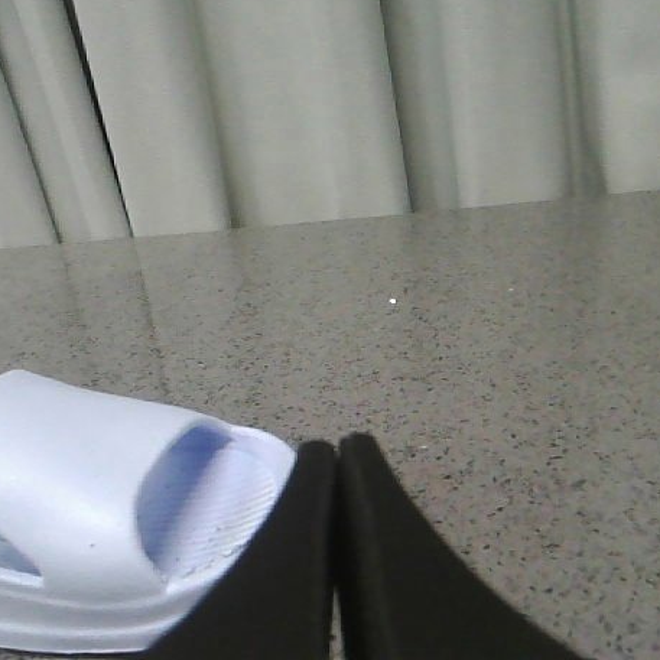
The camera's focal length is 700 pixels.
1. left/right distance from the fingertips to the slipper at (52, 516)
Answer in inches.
left: 3
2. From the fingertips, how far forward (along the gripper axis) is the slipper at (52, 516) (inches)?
3
